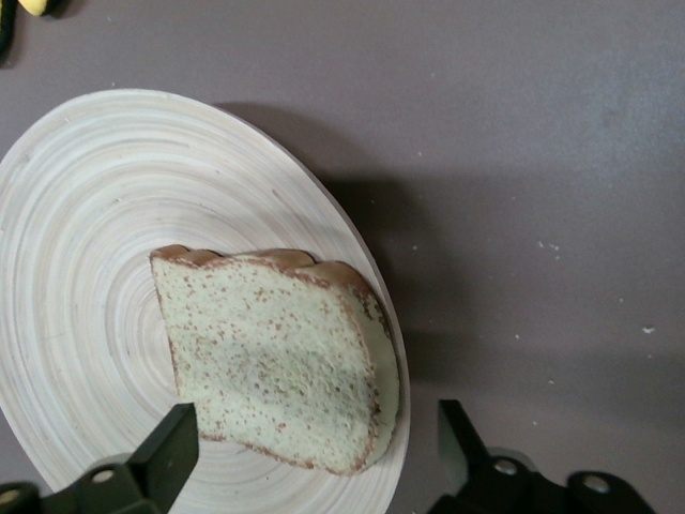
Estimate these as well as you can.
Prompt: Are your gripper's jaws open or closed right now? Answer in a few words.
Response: Open

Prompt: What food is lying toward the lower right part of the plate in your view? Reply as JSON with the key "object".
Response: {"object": "bread"}

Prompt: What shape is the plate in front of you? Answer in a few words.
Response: Round

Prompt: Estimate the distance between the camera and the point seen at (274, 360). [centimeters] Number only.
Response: 20.8

